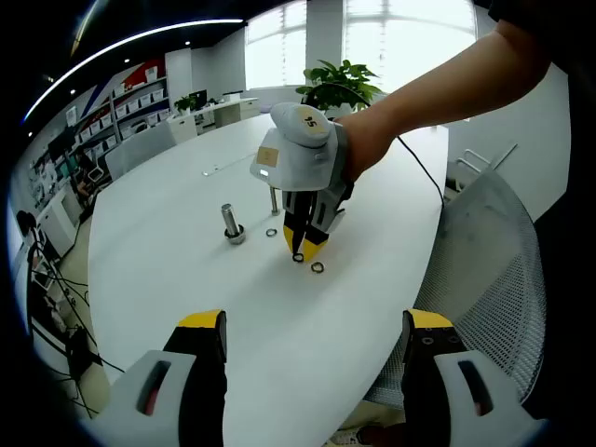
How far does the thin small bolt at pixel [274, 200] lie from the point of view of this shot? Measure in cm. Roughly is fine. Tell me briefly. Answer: Close to 34 cm.
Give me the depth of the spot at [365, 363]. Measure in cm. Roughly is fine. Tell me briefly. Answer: Around 17 cm.
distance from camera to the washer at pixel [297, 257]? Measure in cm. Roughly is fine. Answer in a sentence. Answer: The washer at pixel [297, 257] sits about 28 cm away.
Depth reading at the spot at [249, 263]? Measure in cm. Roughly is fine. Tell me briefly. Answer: Looks like 28 cm.
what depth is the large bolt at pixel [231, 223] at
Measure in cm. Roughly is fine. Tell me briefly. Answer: 28 cm from the camera.
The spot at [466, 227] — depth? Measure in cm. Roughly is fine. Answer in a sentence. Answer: That's 29 cm.
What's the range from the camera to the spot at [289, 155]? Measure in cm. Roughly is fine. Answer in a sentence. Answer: It's roughly 14 cm from the lens.
